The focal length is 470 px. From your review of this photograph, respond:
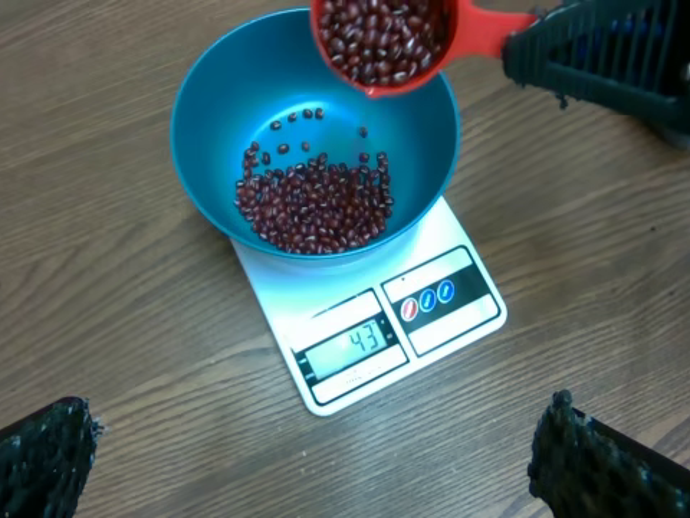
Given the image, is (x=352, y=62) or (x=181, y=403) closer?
(x=352, y=62)

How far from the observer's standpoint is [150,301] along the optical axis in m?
0.335

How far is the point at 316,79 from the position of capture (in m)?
0.336

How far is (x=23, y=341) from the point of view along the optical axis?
0.321 metres

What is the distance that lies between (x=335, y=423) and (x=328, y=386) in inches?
1.13

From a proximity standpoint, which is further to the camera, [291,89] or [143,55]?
[143,55]

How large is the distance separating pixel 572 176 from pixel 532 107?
0.070 metres

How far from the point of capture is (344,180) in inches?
12.72

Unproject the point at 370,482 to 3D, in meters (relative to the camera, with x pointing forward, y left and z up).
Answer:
(0.303, -0.016, -0.145)

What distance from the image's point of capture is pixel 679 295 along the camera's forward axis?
355 millimetres

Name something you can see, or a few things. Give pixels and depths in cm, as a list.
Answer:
- blue bowl (204, 130): 29.7 cm
- wooden table (32, 288): 33.4 cm
- orange scoop (384, 41): 19.2 cm
- white scale (283, 288): 32.0 cm

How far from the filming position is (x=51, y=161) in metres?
0.370

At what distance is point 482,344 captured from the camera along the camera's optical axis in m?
0.336

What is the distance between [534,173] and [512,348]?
0.144 meters

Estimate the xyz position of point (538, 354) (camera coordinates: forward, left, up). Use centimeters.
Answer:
(33.5, -13.6, -6.7)

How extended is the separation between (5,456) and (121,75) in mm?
410

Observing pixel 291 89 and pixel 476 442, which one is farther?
pixel 291 89

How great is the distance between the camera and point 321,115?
0.343 m
